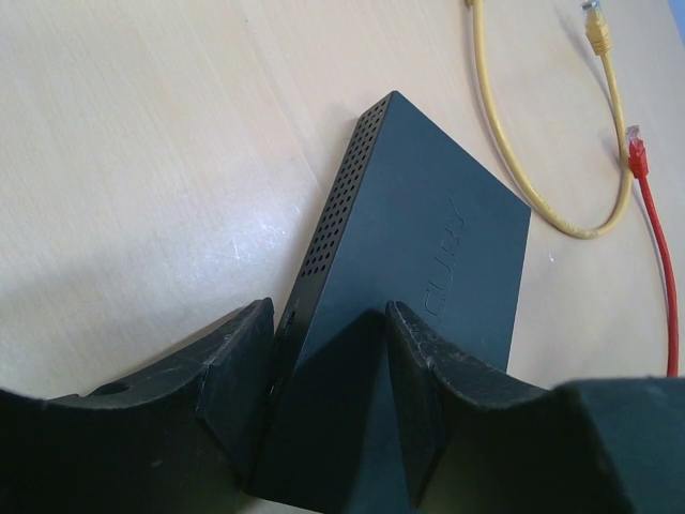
**Question:** Splitting the image down the middle, would the left piece hold more or less of the loose red plug seen at (638, 155) than the right piece?
**Answer:** Less.

**Question:** A list of the two items meant to run from left to right was accidentally written right to left. Which item heads that mistaken list, the switch seen at (429, 246) or the loose red plug seen at (638, 155)?
**Answer:** The loose red plug.

